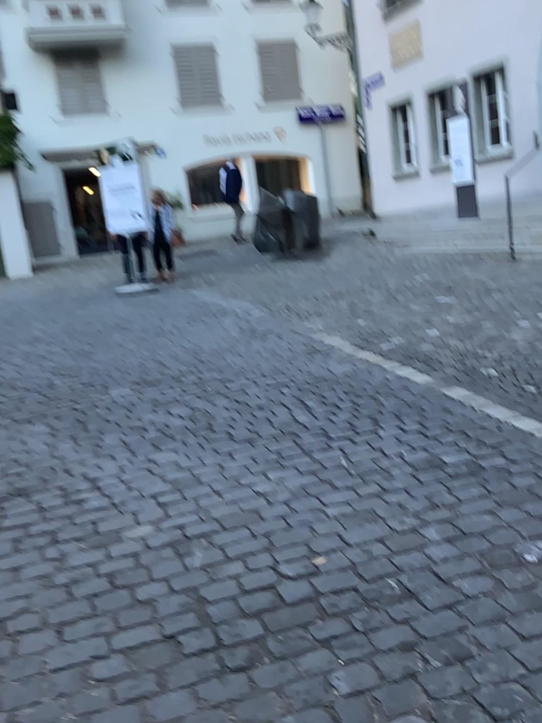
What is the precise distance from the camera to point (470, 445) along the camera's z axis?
11.4ft

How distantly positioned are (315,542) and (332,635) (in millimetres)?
560

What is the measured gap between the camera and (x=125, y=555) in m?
2.77

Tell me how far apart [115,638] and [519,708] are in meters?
1.17

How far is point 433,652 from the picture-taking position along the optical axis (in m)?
2.06

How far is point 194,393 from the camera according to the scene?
4.75 m

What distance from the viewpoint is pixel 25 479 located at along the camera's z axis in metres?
3.60

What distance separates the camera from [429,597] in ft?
7.63

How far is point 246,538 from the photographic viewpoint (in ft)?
9.21

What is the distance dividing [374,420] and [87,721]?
2306 mm

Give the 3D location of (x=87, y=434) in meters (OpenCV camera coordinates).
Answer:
(-1.03, 0.41, 4.17)

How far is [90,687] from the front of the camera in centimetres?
207

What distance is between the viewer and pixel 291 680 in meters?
2.01

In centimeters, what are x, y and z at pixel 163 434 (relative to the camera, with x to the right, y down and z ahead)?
(-59, 40, 405)

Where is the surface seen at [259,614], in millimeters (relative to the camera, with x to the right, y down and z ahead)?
(-33, 785, 2320)

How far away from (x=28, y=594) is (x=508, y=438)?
2.22 metres
